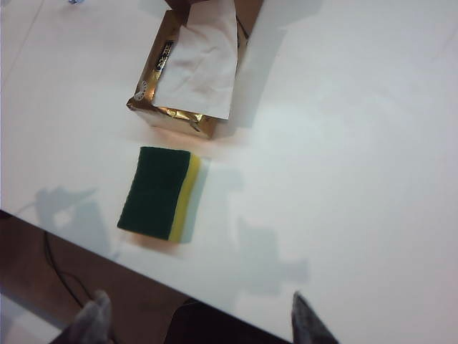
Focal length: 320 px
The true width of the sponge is 2.8 inches.
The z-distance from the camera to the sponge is 14.5 inches.
